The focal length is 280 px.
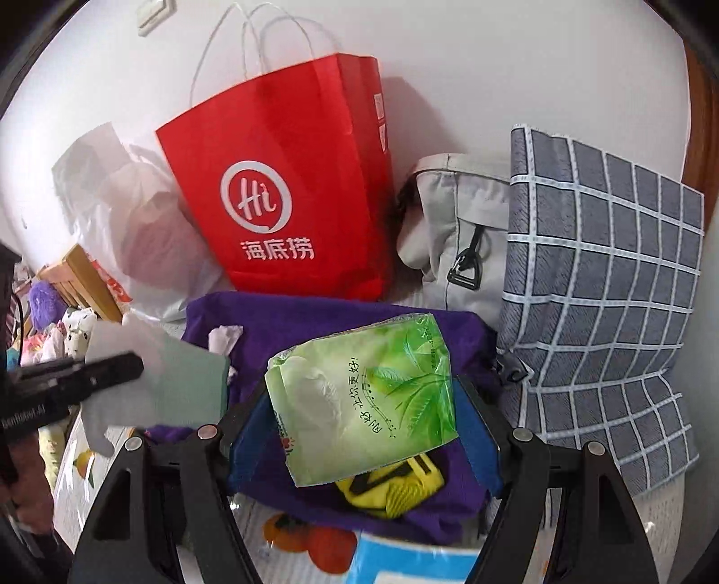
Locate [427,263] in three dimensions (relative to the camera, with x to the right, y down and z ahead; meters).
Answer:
(0.066, -0.045, 0.290)

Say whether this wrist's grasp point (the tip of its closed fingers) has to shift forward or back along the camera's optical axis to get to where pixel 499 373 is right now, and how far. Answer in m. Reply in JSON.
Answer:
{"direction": "forward", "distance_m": 0.076}

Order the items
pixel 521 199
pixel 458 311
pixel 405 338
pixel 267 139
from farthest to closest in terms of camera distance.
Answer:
1. pixel 458 311
2. pixel 267 139
3. pixel 521 199
4. pixel 405 338

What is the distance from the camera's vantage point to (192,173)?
235mm

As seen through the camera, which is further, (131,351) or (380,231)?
(380,231)

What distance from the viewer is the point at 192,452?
0.060m

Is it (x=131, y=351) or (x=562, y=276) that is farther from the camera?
(x=562, y=276)

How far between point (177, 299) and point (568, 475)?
44.1cm

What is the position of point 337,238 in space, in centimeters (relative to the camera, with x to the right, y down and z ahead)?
(-2.8, -6.7, 26.7)

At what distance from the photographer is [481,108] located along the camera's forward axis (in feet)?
0.781

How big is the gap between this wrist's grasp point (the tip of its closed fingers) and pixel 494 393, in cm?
13.5

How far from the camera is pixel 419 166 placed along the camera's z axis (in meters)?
0.236

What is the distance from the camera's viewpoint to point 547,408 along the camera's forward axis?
0.631 feet

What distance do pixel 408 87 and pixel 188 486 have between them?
0.362 m

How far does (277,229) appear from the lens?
273mm

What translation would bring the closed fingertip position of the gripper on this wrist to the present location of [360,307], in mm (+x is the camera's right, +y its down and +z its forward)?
(-6, -34, 163)

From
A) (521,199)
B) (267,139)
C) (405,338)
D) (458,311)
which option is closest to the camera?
(405,338)

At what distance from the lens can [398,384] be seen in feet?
0.342

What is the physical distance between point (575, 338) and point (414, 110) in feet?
0.952

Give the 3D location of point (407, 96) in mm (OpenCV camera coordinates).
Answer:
(48, -239, 248)

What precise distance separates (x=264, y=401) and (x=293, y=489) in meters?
0.143

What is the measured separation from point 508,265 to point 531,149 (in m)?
0.089

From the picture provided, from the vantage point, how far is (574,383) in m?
0.197

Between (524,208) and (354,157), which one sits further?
(354,157)

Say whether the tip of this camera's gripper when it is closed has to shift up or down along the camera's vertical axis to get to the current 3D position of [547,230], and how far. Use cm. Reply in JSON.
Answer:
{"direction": "up", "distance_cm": 8.9}

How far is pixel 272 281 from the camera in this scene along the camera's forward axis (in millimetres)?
337

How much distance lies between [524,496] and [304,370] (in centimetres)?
8.4
